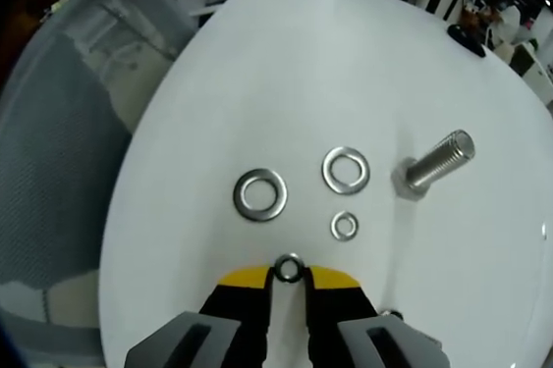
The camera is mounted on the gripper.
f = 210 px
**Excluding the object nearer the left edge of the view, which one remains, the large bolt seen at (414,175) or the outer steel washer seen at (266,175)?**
the large bolt

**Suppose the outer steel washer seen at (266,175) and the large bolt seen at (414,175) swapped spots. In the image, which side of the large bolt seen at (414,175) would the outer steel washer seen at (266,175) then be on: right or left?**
right

